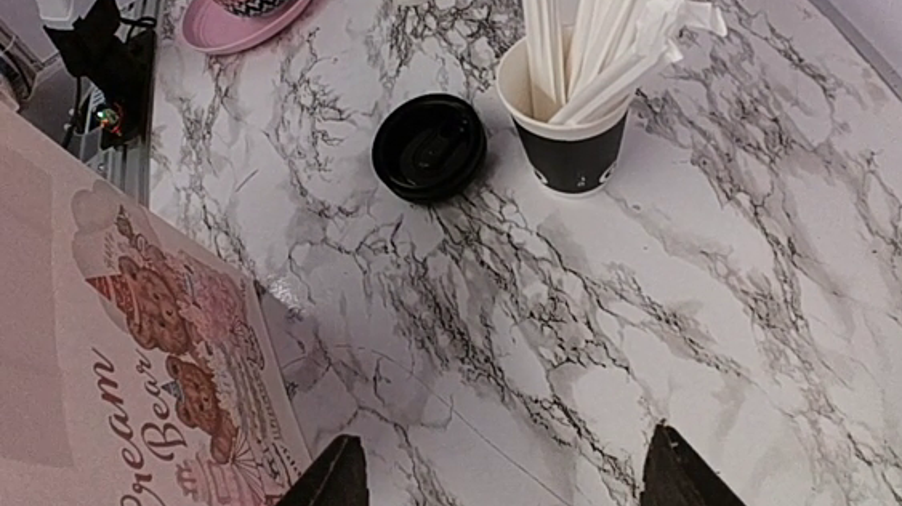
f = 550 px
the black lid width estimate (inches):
3.5
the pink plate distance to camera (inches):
23.8
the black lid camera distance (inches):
17.5
